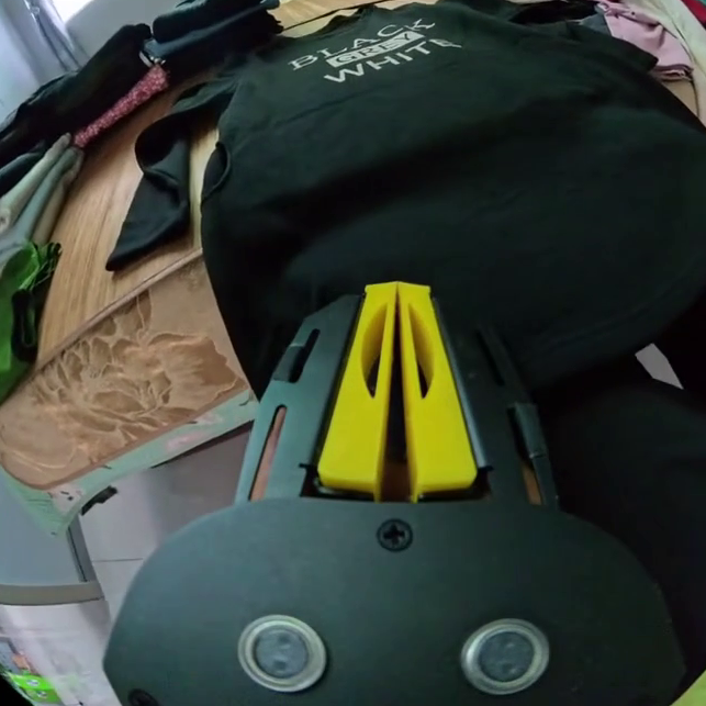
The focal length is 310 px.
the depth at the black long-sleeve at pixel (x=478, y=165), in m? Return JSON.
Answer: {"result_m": 0.261}
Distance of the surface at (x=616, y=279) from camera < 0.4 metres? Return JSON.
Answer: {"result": true}
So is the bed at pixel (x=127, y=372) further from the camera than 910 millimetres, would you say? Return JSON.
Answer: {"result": false}
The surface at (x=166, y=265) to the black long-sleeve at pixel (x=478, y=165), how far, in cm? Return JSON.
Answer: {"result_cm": 37.2}
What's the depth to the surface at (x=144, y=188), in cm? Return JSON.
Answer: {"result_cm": 40.5}
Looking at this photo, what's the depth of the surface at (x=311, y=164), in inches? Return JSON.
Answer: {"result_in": 12.0}
